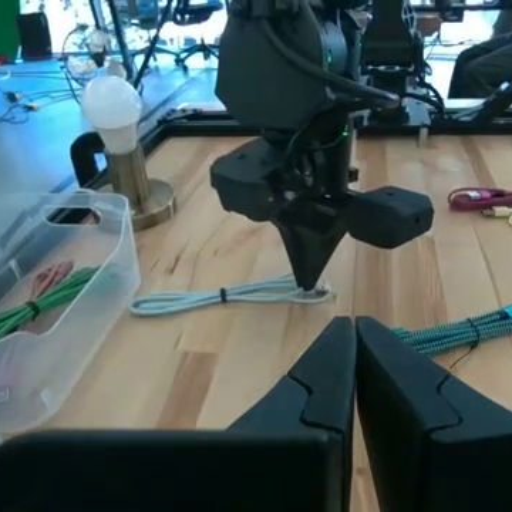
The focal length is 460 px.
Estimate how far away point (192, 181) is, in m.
0.61
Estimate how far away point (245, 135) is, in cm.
74.6
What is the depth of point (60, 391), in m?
0.32
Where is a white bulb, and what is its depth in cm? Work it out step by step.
Pixel: (113, 101)
Edges: (94, 125), (139, 98)
Size in pixels = sqrt((139 - 94)**2 + (125 - 98)**2) = 52 px
Real size ~ 5.3 cm
Depth = focal length * real size / size in pixels = 460 * 5.3 / 52 = 46.9 cm
